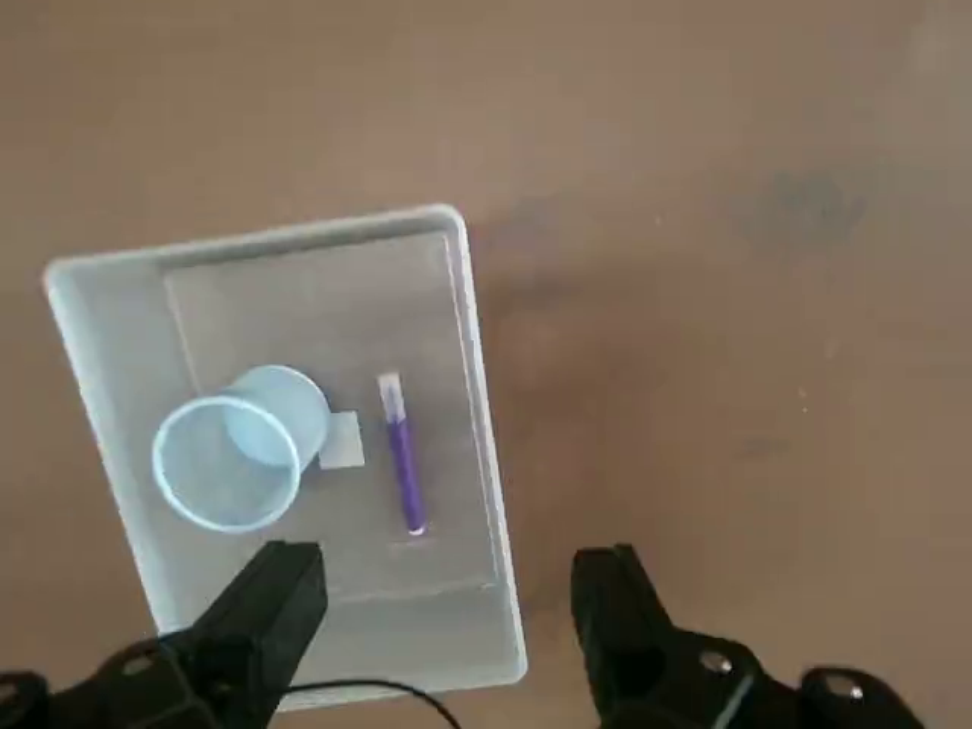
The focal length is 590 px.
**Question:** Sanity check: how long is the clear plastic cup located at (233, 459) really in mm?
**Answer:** 124 mm

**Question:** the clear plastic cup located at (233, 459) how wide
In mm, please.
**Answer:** 86 mm

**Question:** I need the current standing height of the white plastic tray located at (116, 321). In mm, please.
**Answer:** 101 mm

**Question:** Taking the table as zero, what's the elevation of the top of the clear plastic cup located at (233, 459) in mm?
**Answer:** 103 mm

